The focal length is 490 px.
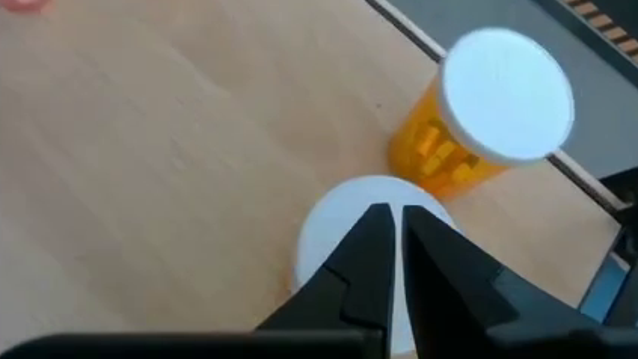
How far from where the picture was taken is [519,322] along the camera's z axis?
2.34 inches

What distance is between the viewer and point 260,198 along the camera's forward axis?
19.1 cm

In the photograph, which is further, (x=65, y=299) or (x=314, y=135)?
(x=314, y=135)

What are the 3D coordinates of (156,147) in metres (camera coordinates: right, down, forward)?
(-0.061, -0.012, 0.190)

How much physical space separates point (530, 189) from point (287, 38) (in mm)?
125

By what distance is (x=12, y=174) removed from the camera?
0.589ft

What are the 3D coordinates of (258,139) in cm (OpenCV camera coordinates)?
(-2.3, -1.6, 19.7)

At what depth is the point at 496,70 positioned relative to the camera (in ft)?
0.47

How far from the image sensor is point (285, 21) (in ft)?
0.70

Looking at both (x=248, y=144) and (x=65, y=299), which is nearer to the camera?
(x=65, y=299)

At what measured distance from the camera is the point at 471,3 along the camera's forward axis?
142.6cm

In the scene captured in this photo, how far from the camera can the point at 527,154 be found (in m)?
0.14

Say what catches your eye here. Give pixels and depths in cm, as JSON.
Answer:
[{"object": "shelf", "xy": [154, 138], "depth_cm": 19.1}]

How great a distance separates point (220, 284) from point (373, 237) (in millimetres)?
107

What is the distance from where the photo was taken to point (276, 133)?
0.654ft

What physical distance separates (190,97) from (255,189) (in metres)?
0.04

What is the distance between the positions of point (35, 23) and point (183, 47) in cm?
5.5

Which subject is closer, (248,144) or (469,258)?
(469,258)
